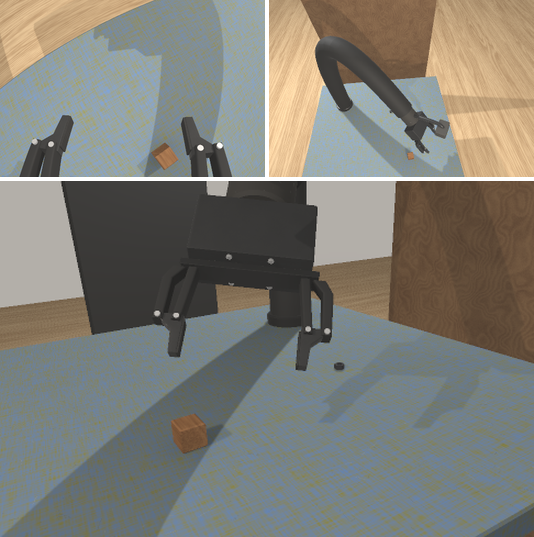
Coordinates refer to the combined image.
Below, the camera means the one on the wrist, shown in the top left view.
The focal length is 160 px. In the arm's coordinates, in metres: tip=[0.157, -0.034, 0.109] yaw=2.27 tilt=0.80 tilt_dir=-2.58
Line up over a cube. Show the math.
Cube: at (165, 156)
Where the gripper would land, going straight down: (120, 110)
Offset right in the image ≈ 0.062 m
Offset up in the image ≈ -0.065 m
Image right, in the arm's axes = (cos(yaw), sin(yaw)) = (cos(2.27), sin(2.27)) = (-0.644, 0.765)
Image up, in the arm's axes = (-sin(yaw), cos(yaw)) = (-0.765, -0.644)
Move = offset right * image right + offset up * image up = 0.062 * (-0.644, 0.765) + (-0.065) * (-0.765, -0.644) = (0.010, 0.089) m
Goal = tip + move = (0.157, -0.034) + (0.010, 0.089) = (0.167, 0.055) m
Distance to move = sqrt(0.010^2 + 0.089^2) = 0.090 m
Already lined up (within 0.02 m)? 0.090 >= 0.02, so no
